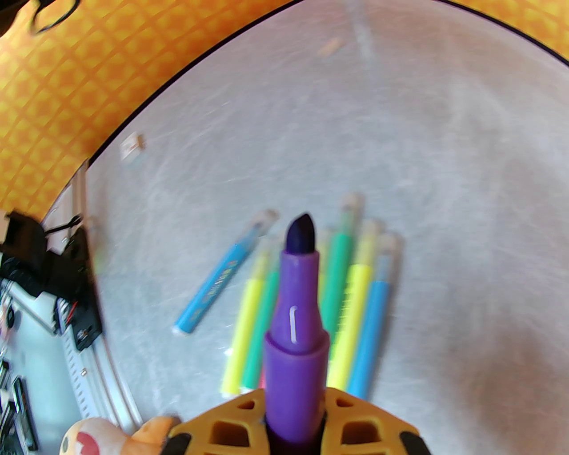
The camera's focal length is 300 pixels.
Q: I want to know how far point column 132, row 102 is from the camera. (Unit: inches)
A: approx. 19.2 in
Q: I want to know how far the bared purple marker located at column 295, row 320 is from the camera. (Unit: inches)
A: approx. 2.2 in
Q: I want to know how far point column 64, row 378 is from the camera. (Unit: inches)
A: approx. 11.6 in
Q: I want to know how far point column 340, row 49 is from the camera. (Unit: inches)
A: approx. 13.2 in
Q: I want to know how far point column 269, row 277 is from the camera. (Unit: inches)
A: approx. 9.0 in
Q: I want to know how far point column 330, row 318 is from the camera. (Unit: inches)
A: approx. 7.8 in
